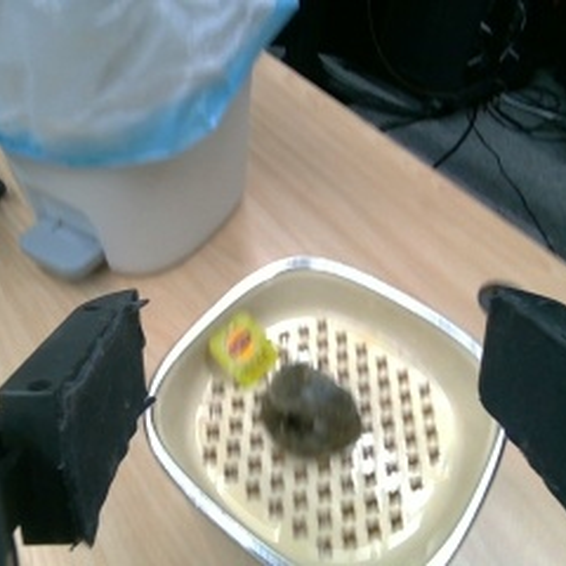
How far is the dark wet tea bag from where the picture was taken? Roughly is fine. Spell it out.
Answer: Twenty-four centimetres
How far is the yellow tag from where the picture was taken? Roughly is fine. Spell it out.
Answer: Twenty-five centimetres
the yellow tag, width
Roughly is fine. Spell it out.
Answer: Three centimetres
